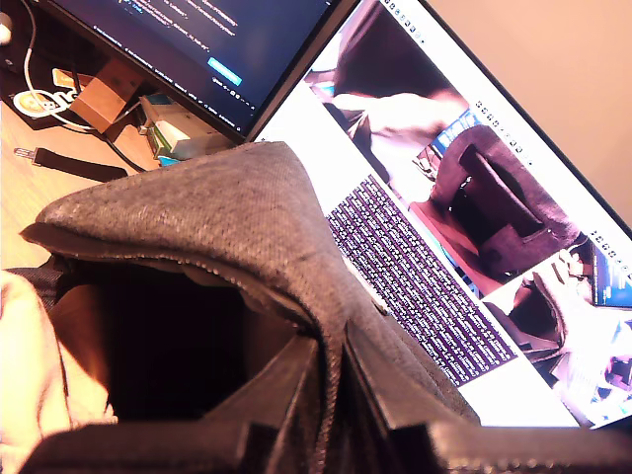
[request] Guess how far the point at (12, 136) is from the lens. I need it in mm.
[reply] 590 millimetres
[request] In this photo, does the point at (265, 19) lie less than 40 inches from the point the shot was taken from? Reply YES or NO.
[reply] YES
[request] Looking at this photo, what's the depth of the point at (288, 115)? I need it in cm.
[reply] 61.3 centimetres
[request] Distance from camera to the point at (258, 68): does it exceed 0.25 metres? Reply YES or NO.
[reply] YES
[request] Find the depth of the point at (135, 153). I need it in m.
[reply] 0.703 metres
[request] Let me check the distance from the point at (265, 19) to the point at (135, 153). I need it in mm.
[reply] 298 millimetres
